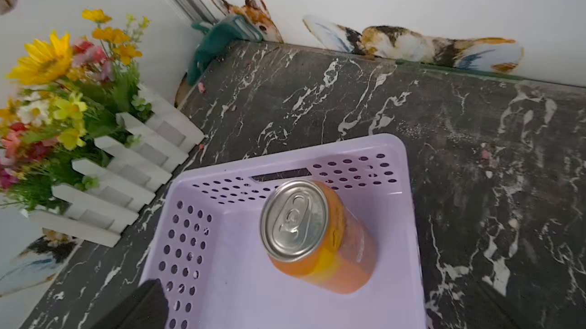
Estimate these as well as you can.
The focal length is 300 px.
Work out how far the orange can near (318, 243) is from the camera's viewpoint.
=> 8.0 in
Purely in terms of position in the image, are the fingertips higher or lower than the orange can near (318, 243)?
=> lower
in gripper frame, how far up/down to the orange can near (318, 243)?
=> down: 2.8 in
